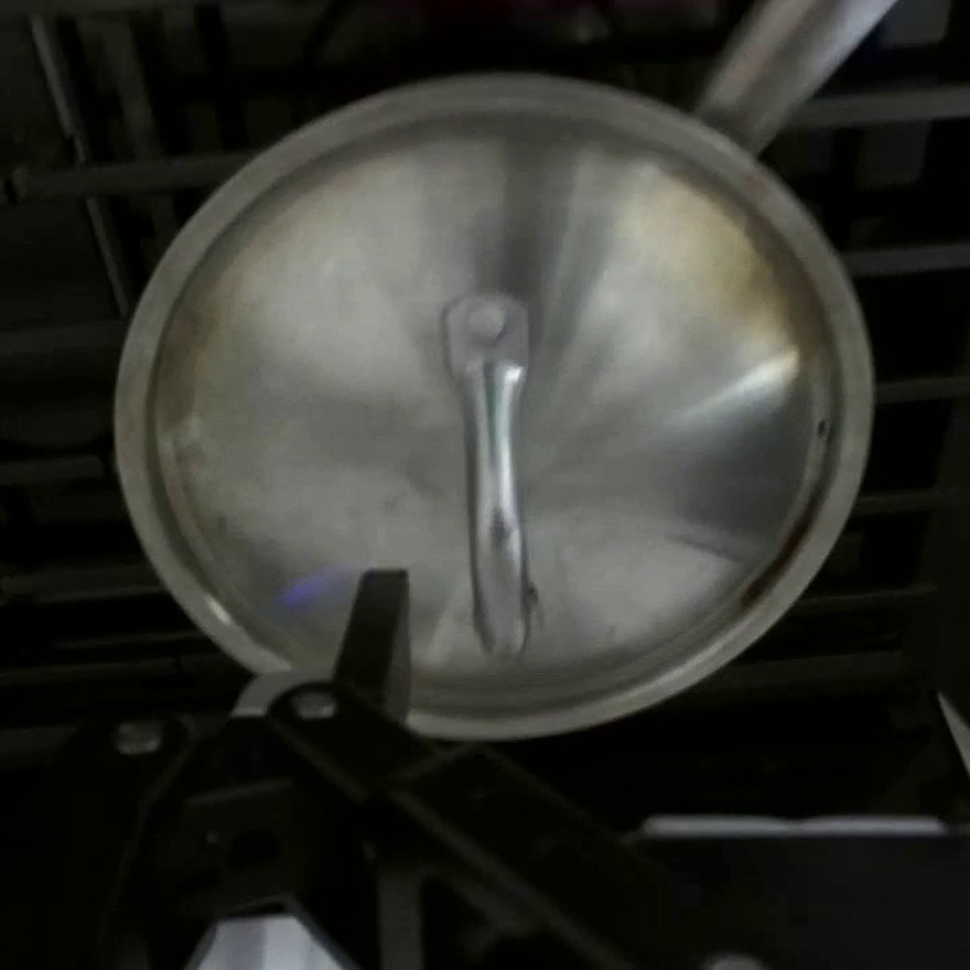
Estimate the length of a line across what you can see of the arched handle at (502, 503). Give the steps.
Real size: about 8.5 cm
Endpoints: (482, 296), (518, 654)
Apparent size = sqrt((518 - 482)^2 + (654 - 296)^2) = 360 px
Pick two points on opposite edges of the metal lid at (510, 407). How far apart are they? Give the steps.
Real size: about 18.6 cm
Endpoints: (153, 275), (840, 529)
Apparent size = sqrt((840 - 153)^2 + (529 - 275)^2) = 732 px
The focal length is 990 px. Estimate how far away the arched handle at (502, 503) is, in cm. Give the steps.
Depth = focal length * real size / apparent size = 990 * 8.5 / 360 = 23.4 cm
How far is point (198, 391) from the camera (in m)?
0.248
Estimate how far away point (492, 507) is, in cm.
22.6
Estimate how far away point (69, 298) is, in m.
0.366
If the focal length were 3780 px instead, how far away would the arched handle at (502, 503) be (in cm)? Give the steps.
Depth = focal length * real size / apparent size = 3780 * 8.5 / 360 = 89.2 cm
